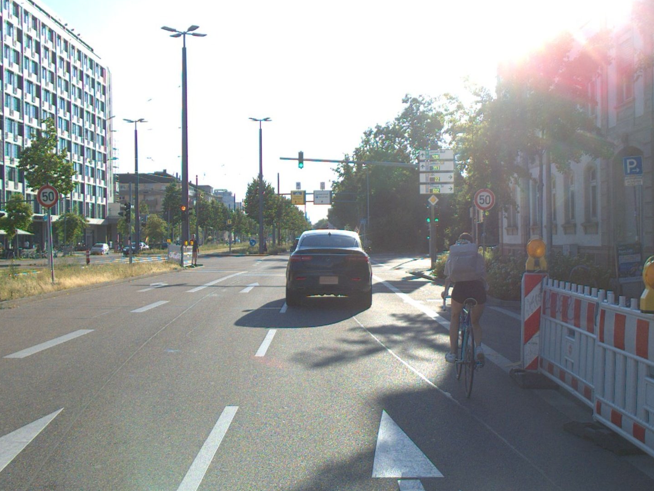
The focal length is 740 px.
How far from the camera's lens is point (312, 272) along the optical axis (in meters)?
16.3

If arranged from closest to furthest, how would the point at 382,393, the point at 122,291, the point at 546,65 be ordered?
1. the point at 382,393
2. the point at 546,65
3. the point at 122,291

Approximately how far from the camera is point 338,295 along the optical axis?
16927mm

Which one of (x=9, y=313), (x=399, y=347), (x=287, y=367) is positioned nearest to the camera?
(x=287, y=367)

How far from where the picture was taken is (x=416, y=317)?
14893 millimetres

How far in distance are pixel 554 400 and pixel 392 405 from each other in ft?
5.52

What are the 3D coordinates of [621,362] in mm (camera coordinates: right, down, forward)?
(2240, 851, 5592)

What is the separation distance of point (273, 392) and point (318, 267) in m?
8.85

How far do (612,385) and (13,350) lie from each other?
7.84 meters

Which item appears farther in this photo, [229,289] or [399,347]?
[229,289]

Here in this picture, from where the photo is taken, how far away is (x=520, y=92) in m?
20.1

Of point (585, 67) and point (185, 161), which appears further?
point (185, 161)

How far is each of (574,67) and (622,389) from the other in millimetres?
14204

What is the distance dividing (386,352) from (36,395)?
4637mm

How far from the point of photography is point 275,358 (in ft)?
31.5

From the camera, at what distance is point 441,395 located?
7400 millimetres

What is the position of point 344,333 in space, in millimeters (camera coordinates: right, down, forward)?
(298, 1393, 12309)

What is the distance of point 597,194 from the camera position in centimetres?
2629

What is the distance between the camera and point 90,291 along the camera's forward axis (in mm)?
21501

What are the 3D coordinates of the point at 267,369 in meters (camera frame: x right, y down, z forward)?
(-0.71, 1.40, 8.79)

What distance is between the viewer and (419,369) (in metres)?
8.72

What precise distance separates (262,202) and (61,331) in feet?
210

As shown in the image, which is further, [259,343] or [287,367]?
[259,343]
